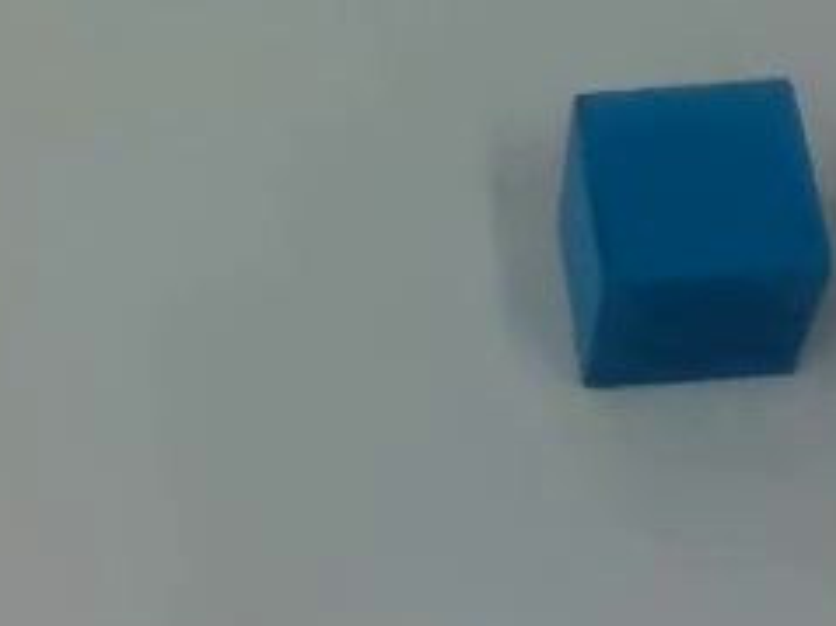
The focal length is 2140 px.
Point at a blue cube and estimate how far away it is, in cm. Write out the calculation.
Location: (694, 232)
Edges: (682, 85), (706, 377)
Size in pixels = √((706 - 682)² + (377 - 85)²) = 293 px
True size ≈ 6.5 cm
Distance from the camera = focal length · true size / size in pixels = 2140 · 6.5 / 293 = 47.5 cm
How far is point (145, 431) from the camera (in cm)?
48.1
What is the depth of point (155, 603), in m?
0.459
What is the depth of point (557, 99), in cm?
52.9
